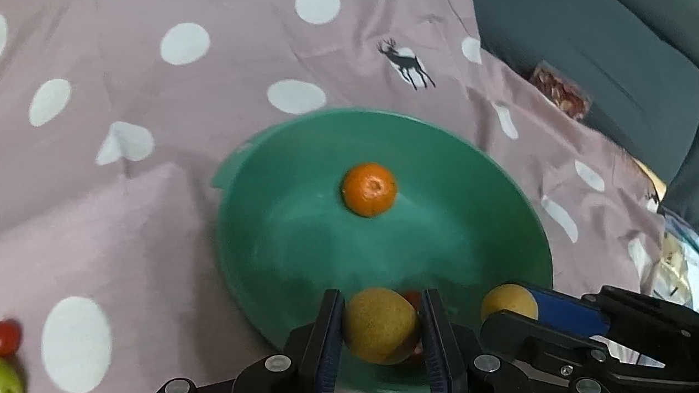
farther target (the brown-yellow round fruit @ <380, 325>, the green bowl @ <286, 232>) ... The green bowl.
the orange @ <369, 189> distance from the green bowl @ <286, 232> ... 7 cm.
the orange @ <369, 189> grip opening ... 4 cm.
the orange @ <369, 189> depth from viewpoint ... 26 cm.
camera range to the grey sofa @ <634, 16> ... 53 cm.
